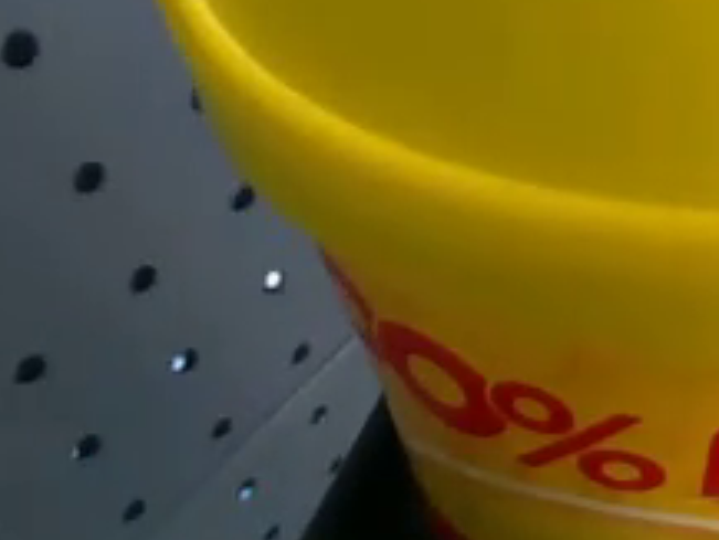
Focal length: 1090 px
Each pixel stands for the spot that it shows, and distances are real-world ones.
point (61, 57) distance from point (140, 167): 2.7 cm
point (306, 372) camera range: 28.5 cm
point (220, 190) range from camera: 24.4 cm
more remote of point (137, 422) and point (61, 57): point (137, 422)
